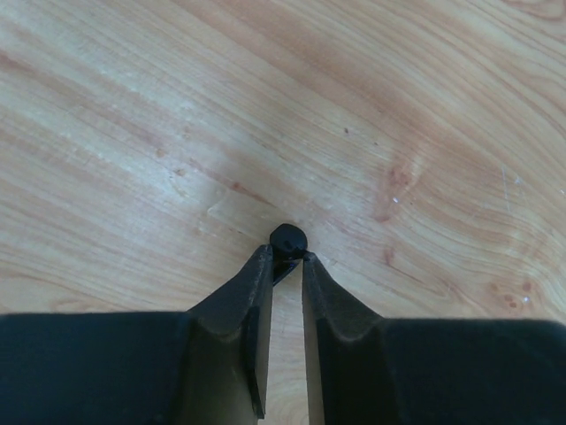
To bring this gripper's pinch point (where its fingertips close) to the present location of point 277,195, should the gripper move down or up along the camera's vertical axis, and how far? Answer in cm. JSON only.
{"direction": "up", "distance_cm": 2.7}

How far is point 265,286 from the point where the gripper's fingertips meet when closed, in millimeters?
44

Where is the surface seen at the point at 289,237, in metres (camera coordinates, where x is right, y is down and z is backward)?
(0.000, 0.009, -0.148)

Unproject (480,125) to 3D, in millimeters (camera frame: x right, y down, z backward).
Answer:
(85, -40, -151)

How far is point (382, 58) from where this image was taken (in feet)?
0.46

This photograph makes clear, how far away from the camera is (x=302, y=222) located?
0.495 ft

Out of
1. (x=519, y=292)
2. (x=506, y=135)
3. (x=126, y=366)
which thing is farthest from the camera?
(x=519, y=292)

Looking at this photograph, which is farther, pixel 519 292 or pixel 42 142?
pixel 519 292

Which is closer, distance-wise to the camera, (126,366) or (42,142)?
(126,366)

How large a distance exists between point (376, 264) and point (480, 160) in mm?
66

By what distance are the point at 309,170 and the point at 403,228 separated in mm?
52

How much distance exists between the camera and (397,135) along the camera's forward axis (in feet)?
0.48

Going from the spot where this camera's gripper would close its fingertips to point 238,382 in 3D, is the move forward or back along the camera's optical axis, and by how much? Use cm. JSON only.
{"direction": "back", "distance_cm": 9.1}

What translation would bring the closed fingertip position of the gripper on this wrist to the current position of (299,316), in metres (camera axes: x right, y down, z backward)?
(0.006, 0.029, -0.012)

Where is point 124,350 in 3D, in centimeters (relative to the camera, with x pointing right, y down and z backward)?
(-1.5, 1.3, -3.2)

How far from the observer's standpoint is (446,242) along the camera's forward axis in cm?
16.2

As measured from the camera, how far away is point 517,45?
0.474 ft

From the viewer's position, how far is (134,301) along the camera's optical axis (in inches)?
5.88

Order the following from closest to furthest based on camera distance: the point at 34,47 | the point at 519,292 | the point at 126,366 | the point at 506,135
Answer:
1. the point at 126,366
2. the point at 34,47
3. the point at 506,135
4. the point at 519,292

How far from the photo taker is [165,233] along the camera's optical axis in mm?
144

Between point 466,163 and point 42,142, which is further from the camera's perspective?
point 466,163

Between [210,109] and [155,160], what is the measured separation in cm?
3.0

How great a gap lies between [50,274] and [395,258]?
15.0 cm

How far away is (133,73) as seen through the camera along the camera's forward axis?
0.422 feet

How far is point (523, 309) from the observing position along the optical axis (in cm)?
17.7

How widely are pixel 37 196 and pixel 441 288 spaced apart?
18.2 cm

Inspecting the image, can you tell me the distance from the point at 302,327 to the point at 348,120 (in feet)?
0.31
